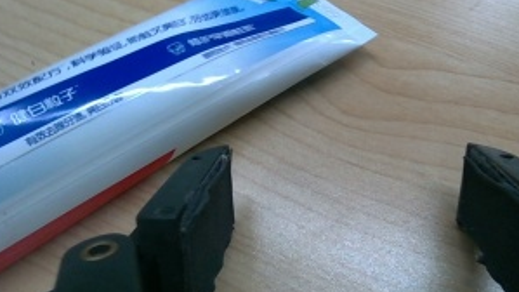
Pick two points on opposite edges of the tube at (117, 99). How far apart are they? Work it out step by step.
Actual span ~ 3.8 cm
Edge pixels: (86, 49), (160, 167)
Apparent span = sqrt((160 - 86)**2 + (167 - 49)**2) = 139 px
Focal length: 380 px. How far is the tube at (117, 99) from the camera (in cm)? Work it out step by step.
Depth = focal length * actual span / apparent span = 380 * 3.8 / 139 = 10.4 cm
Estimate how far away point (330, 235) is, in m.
0.106
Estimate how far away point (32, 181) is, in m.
0.089
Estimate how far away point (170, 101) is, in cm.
10.3
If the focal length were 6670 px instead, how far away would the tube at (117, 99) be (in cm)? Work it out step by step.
Depth = focal length * actual span / apparent span = 6670 * 3.8 / 139 = 182.3 cm
